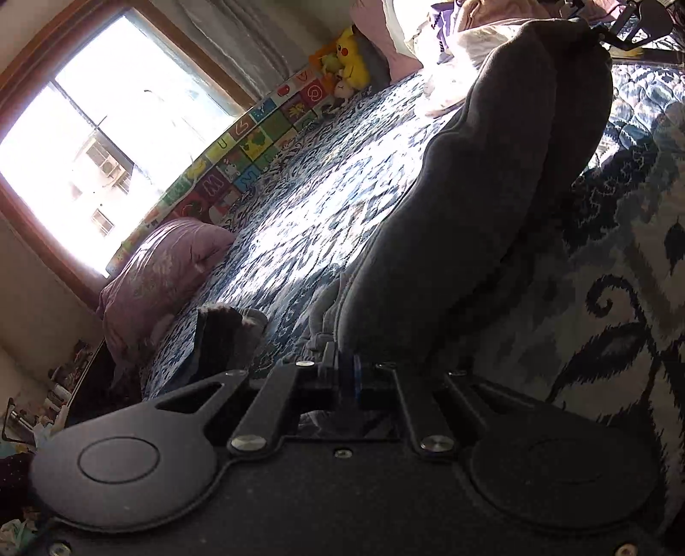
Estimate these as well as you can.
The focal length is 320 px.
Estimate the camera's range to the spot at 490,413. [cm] Approximately 6.8 cm.
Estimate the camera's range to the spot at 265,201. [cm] Approximately 145.6 cm.
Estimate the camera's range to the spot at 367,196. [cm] Approximately 57.0 cm.
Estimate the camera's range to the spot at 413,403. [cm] Approximately 7.9 cm.
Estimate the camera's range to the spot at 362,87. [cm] Approximately 166.8 cm.
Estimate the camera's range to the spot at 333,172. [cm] Approximately 89.2 cm.
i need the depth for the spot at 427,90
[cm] Approximately 70.7 cm.
